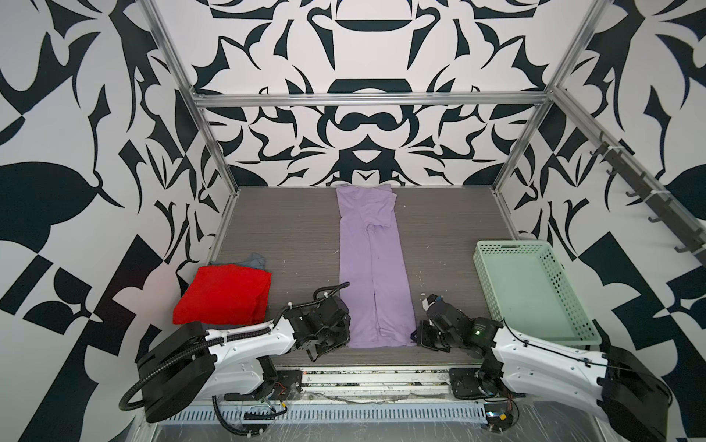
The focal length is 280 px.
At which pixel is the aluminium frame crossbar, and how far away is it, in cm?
(530, 97), 98.2 cm
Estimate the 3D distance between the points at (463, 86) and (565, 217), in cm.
53.6
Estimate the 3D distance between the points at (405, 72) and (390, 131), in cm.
22.4
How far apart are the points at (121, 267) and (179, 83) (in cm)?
58.6
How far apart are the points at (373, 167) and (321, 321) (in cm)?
72.5
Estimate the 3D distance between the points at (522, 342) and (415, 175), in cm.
82.1
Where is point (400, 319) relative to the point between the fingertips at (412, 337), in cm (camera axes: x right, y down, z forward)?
-3.0, -4.3, 3.4
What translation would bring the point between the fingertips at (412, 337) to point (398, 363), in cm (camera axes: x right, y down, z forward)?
-4.8, 5.7, -4.0
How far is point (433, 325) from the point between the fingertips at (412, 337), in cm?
10.6
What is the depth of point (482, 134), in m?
1.09
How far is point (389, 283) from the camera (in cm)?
94.7
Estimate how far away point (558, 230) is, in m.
0.92
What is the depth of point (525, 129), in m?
1.04
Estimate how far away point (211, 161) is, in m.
1.11
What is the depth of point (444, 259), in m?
1.00
